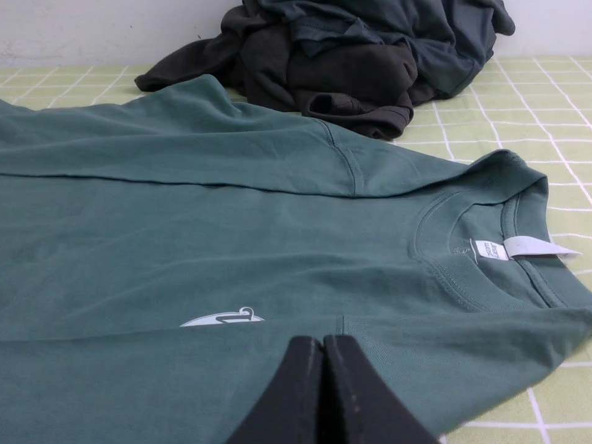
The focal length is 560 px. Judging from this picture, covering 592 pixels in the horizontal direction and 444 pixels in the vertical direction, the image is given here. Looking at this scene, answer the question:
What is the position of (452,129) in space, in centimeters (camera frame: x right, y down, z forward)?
(15.6, -9.2, 56.1)

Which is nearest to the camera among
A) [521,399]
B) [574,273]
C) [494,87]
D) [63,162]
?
[521,399]

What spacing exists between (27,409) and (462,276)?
10.61 inches

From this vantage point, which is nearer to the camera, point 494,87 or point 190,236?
point 190,236

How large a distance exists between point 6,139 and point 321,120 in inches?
12.32

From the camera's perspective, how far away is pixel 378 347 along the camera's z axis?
0.322 metres

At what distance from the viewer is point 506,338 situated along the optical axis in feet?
1.044

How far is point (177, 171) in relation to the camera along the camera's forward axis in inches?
19.75

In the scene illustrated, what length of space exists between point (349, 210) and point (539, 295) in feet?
0.516

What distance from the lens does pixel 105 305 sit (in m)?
0.367

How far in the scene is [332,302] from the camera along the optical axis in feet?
1.178

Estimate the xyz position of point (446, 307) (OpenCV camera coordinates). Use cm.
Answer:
(9.5, 5.4, 35.0)

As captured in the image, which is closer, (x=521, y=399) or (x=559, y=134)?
(x=521, y=399)

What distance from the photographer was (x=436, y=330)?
0.330 m

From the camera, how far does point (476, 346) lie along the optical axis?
0.320 metres

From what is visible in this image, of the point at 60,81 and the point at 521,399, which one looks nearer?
the point at 521,399

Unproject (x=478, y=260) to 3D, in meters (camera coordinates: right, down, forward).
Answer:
(0.125, 0.027, 0.382)

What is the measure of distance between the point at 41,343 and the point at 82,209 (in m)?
0.150

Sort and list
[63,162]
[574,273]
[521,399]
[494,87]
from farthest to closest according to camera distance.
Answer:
[494,87] → [63,162] → [574,273] → [521,399]

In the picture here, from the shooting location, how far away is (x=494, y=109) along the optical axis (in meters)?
0.597

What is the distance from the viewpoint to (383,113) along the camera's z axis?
0.545m

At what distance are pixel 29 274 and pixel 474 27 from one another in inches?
19.87

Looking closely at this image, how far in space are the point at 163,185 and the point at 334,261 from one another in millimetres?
181
